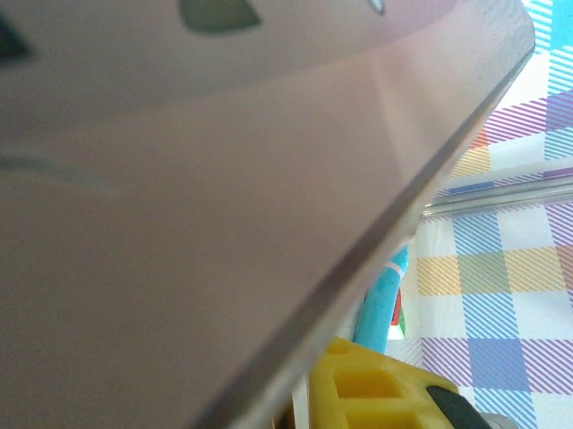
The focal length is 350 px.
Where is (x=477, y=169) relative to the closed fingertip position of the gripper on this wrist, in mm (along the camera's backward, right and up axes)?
(-617, 398, 130)

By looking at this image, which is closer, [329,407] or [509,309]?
[329,407]

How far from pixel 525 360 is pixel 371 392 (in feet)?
2.410

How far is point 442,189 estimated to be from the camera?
79.4 centimetres

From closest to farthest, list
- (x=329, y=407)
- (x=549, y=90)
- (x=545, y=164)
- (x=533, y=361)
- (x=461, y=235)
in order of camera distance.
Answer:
(x=329, y=407) → (x=549, y=90) → (x=533, y=361) → (x=545, y=164) → (x=461, y=235)

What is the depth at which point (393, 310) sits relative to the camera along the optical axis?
15.94 inches

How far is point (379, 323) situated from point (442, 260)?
47.2 centimetres

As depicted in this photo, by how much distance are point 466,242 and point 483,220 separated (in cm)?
6.3

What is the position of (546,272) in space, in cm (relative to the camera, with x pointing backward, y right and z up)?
(-66.7, 50.9, -10.9)

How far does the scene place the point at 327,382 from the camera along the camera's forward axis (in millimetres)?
66

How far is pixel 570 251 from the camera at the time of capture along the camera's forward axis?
2.176 feet

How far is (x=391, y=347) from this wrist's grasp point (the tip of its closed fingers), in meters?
0.459

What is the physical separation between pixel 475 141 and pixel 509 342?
1.243 ft

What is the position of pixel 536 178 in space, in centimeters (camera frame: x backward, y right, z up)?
(-71.5, 52.5, 7.7)

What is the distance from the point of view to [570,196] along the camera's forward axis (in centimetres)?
70.0

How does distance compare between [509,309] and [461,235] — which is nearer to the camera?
[509,309]

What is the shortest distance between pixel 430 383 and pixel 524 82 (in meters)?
0.608

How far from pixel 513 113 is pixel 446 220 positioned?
0.301m

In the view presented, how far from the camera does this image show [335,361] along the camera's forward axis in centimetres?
7.1

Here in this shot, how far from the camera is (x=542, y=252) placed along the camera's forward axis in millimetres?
687

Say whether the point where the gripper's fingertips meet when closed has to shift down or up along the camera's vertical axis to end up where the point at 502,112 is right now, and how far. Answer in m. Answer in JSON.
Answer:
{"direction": "up", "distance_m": 0.206}

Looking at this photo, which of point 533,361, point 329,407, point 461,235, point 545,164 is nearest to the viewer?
point 329,407

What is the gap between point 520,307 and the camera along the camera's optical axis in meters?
0.664

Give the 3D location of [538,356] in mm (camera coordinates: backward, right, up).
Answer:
(-616, 456, -249)

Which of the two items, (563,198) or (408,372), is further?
(563,198)

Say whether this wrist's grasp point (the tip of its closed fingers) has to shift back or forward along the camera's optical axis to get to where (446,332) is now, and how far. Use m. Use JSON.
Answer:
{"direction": "forward", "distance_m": 0.615}

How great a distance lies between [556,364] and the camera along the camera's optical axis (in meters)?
0.600
